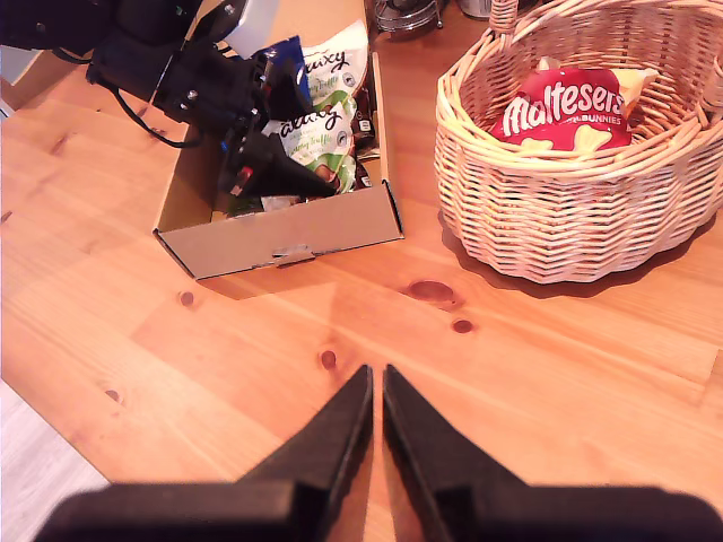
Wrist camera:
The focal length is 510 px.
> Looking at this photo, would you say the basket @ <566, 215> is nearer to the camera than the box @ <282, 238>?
yes
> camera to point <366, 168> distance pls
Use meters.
0.507m
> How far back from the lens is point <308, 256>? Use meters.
0.447m
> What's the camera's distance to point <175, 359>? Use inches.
16.4in
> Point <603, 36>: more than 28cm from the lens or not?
yes
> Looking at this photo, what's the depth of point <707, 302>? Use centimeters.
33.7cm
